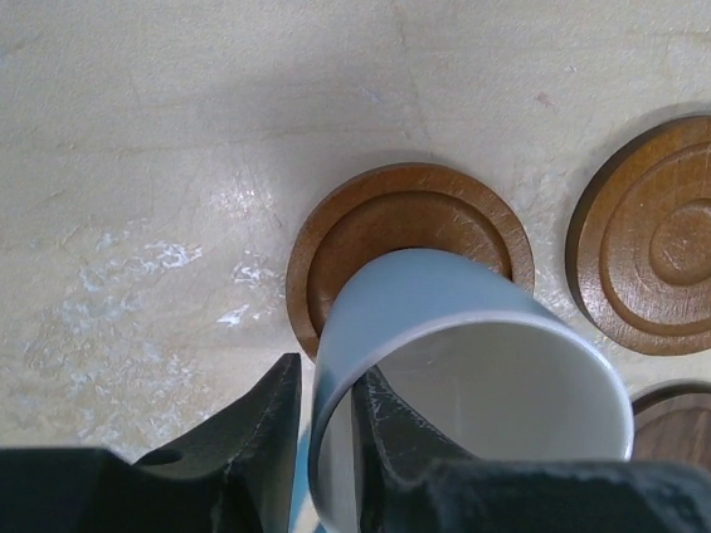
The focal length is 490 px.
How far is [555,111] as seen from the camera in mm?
206

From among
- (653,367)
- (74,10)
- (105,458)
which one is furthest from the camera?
(653,367)

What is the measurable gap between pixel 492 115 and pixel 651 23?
0.07 meters

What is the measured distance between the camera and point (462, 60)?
198 millimetres

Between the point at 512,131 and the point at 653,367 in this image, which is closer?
the point at 512,131

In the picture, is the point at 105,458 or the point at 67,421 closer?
the point at 105,458

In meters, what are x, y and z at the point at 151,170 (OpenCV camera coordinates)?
(-0.085, -0.040, 0.203)

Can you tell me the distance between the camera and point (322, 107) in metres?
0.20

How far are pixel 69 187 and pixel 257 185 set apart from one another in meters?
0.08

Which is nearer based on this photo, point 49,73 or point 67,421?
point 49,73

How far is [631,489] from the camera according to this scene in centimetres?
3.1

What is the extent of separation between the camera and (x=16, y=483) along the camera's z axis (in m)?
0.03

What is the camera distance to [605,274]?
8.67 inches

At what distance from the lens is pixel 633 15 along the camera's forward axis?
196mm

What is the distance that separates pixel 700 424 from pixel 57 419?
329mm

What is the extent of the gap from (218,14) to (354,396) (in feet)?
0.51

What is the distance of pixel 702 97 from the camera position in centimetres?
20.8

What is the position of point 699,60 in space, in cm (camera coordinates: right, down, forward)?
(14.2, -8.5, 20.3)

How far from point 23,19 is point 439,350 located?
0.702 feet

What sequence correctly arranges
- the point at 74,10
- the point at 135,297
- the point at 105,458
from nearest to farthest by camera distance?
the point at 105,458 < the point at 74,10 < the point at 135,297

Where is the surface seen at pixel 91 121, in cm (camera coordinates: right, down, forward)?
(-10.6, -5.8, 19.6)

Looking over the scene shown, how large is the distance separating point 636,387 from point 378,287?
16.9 cm

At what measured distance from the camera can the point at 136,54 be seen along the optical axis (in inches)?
7.46
